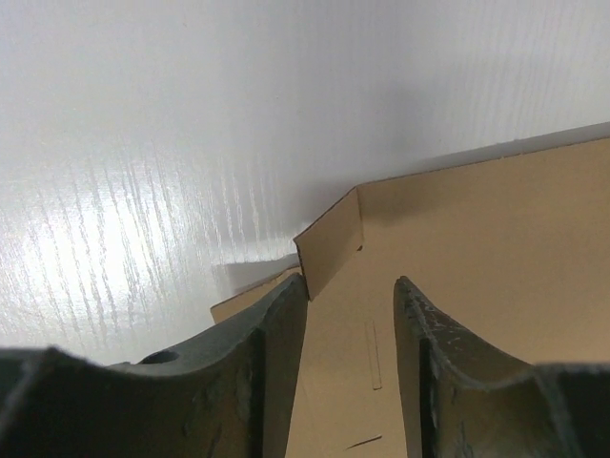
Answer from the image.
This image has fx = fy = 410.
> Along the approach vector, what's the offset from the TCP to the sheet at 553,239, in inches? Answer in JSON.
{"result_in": 1.6}
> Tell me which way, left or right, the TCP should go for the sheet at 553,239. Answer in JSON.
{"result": "right"}
